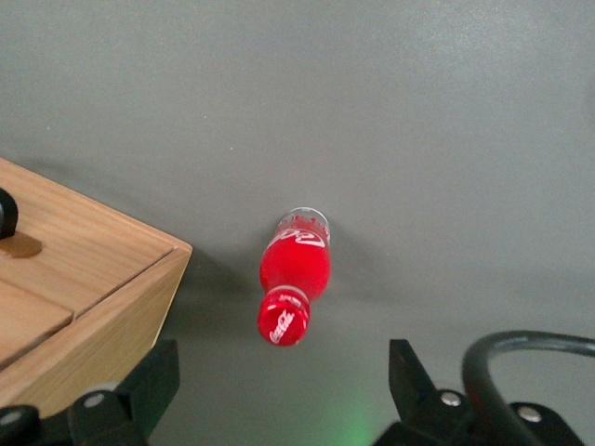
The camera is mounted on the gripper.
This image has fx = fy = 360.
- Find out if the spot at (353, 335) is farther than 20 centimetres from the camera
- yes
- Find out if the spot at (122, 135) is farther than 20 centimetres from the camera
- yes
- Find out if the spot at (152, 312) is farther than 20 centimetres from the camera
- yes
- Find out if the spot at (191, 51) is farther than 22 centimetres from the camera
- yes
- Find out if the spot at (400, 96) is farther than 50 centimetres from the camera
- no
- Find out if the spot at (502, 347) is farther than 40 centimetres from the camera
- no
